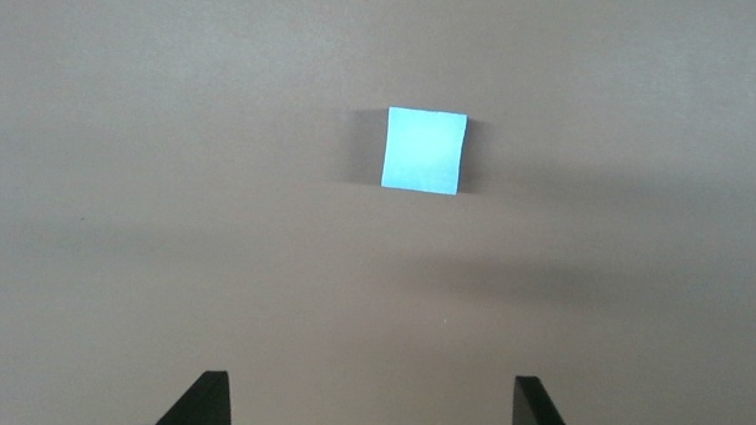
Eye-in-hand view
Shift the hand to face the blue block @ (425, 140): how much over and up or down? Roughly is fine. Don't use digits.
Right by twenty-seven millimetres, up by one hundred five millimetres.
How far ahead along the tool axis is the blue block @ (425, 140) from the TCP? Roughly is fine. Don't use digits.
Two hundred eleven millimetres.
